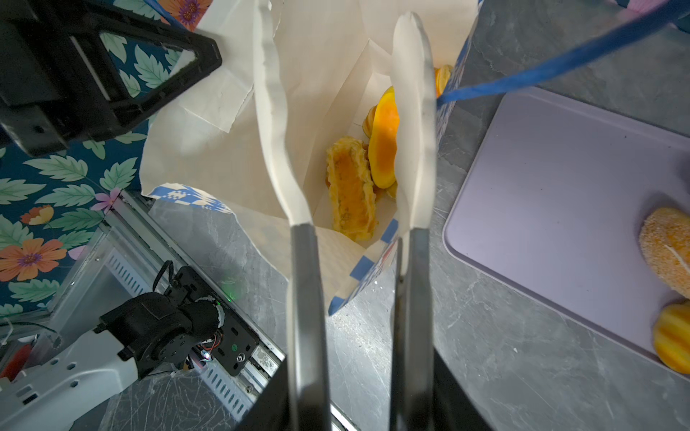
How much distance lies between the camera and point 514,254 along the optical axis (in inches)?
13.81

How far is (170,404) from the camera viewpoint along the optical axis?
16.53 inches

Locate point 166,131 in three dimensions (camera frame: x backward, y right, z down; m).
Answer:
(-0.166, -0.134, -0.049)

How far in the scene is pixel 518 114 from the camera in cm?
37.2

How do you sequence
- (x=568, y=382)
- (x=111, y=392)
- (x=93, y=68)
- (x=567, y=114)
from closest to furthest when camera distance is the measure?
(x=93, y=68), (x=111, y=392), (x=568, y=382), (x=567, y=114)

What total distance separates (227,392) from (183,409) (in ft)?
0.286

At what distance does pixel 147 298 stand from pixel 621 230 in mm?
644

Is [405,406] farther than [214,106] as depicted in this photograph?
No

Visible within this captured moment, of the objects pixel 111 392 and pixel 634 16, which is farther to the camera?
pixel 634 16

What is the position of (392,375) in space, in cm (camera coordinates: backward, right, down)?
(-6.5, 0.8, 4.2)

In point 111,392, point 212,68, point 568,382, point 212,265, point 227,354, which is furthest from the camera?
point 212,265

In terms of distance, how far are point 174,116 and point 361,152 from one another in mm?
211

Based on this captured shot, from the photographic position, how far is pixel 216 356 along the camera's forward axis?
0.411 metres

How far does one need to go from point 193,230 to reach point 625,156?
71.1 cm

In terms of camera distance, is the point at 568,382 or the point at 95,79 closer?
the point at 95,79

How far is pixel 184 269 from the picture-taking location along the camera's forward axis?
0.442 meters

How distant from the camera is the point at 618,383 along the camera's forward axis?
31.3 centimetres

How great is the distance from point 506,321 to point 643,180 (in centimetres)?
26.1

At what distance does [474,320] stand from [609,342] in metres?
0.169

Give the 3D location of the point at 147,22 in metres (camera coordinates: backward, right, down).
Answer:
(-0.142, -0.126, -0.102)

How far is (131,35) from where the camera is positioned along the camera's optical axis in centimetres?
14.1

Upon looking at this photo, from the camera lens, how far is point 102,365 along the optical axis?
253 millimetres

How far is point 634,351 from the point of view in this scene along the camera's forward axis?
0.308m
